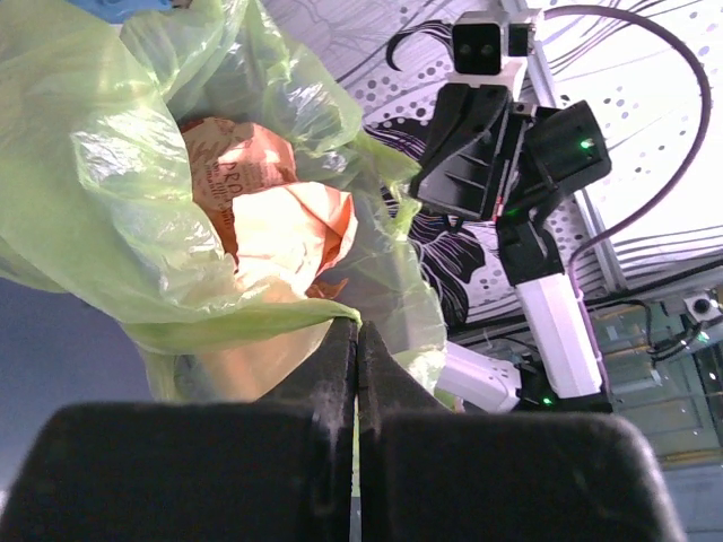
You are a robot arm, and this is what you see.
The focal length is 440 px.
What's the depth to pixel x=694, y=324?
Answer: roughly 74.5 cm
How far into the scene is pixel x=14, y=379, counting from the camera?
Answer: roughly 31.8 cm
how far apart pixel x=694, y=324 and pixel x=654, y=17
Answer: roughly 49.4 cm
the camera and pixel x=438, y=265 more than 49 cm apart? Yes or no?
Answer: yes
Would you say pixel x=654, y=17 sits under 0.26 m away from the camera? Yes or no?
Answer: no
